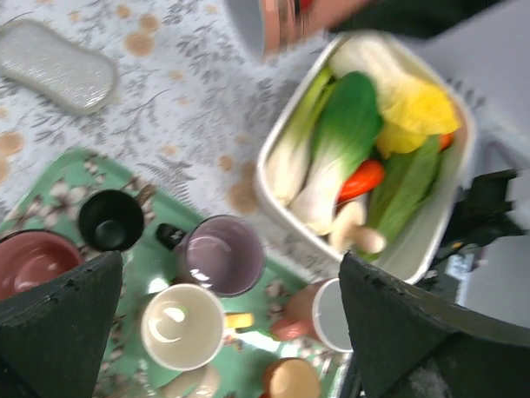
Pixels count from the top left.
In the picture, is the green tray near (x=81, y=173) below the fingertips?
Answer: No.
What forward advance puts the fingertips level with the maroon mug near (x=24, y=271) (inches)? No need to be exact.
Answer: 5 inches.
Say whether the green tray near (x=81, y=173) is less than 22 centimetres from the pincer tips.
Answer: No.
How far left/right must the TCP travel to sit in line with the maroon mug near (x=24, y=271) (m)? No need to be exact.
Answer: Left: 0.23 metres.
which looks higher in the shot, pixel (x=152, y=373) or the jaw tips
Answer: The jaw tips.
